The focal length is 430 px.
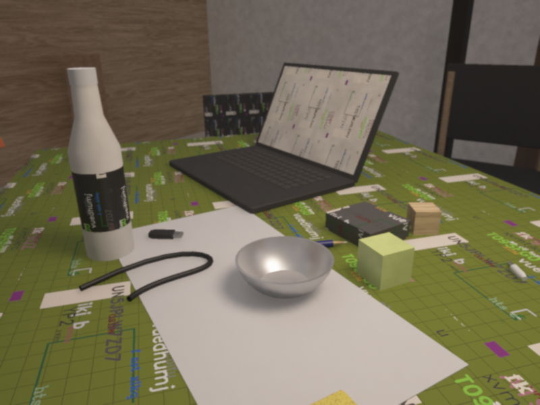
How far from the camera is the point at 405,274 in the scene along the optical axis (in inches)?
19.24

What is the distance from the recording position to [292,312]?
442mm

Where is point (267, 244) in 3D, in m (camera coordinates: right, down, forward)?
(-0.003, 0.051, 0.521)

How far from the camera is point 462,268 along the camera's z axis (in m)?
0.522

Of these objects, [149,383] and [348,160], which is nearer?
[149,383]

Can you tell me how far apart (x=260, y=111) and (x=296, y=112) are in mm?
1903

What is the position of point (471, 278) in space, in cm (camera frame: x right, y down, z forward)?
(23.3, 8.8, 50.1)

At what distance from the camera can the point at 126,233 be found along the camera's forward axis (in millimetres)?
554

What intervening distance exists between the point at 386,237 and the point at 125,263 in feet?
1.049

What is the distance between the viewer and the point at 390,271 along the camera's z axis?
1.564ft

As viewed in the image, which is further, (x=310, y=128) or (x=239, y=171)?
(x=310, y=128)

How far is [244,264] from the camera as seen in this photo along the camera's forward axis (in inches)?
19.22

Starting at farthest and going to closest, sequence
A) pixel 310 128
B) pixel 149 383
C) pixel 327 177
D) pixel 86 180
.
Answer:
pixel 310 128 → pixel 327 177 → pixel 86 180 → pixel 149 383

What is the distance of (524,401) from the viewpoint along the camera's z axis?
0.335m

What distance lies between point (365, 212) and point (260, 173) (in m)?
0.278

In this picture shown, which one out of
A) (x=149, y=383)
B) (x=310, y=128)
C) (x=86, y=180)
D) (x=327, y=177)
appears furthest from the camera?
(x=310, y=128)

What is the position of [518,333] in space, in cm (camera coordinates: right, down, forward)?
(23.4, 12.4, 41.0)

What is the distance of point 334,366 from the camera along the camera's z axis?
0.371 meters

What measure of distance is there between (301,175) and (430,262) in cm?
34.4

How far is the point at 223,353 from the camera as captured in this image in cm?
38.8

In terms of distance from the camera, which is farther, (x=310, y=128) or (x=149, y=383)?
(x=310, y=128)

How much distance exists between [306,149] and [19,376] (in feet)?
2.181

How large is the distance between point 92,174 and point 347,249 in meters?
0.330
